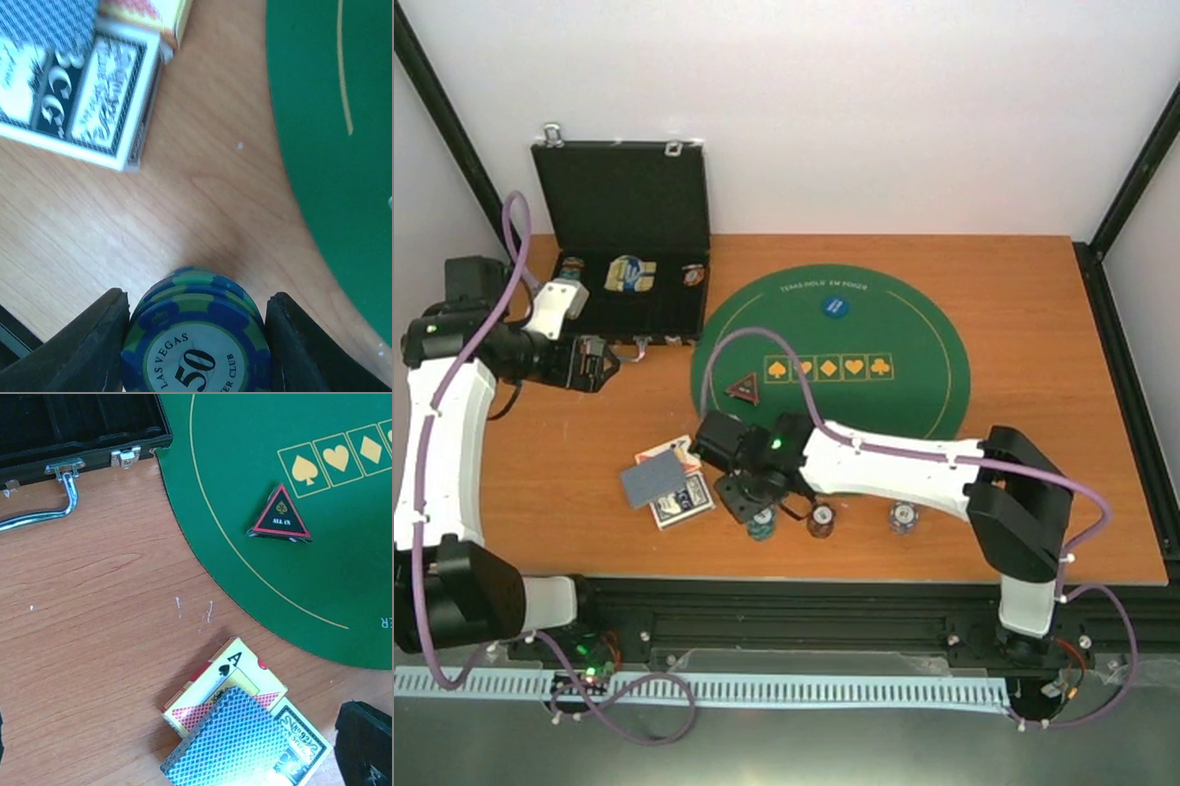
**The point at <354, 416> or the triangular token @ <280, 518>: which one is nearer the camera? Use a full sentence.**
Of the point at <354, 416> and the triangular token @ <280, 518>, the one in front from the camera's view is the triangular token @ <280, 518>.

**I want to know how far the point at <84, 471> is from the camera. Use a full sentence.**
Looking through the camera, the point at <84, 471> is about 33.1 cm away.

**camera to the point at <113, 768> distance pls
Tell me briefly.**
The point at <113, 768> is at a depth of 29.6 cm.

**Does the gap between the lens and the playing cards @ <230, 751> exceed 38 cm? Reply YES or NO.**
NO

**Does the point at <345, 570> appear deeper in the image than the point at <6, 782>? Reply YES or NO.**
YES

